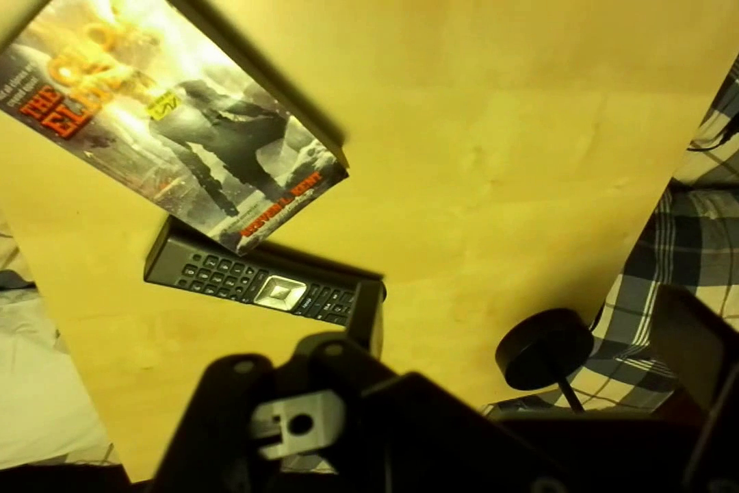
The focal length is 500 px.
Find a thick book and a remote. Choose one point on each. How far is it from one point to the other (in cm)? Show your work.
Thick book: at (152, 101), depth ≈ 27.6 cm
Remote: at (268, 279), depth ≈ 39.6 cm
Difference across the image ≈ 10.9 cm
Depth difference = 39.6 - 27.6 = 12.0 cm
Total distance = sqrt(difference across the image^2 + depth difference^2) = sqrt(10.9^2 + 12.0^2) = 16.2 cm
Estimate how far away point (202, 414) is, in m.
0.09
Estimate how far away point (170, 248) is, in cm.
35.1
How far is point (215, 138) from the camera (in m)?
0.30
